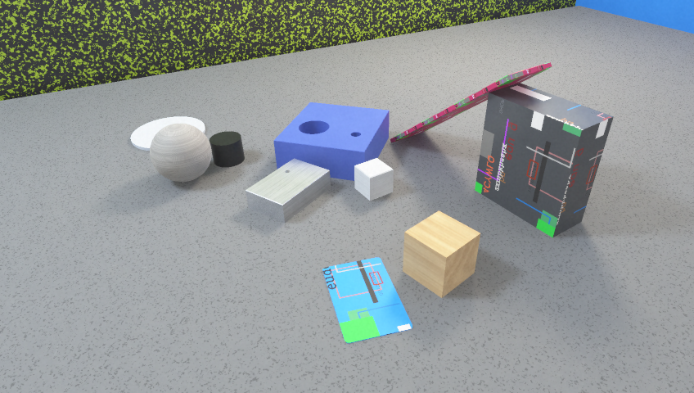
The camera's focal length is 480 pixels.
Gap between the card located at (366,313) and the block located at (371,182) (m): 0.091 meters
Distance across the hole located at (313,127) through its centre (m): 0.037 meters
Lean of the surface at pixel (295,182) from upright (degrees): 90°
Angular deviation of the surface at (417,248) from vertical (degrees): 0°
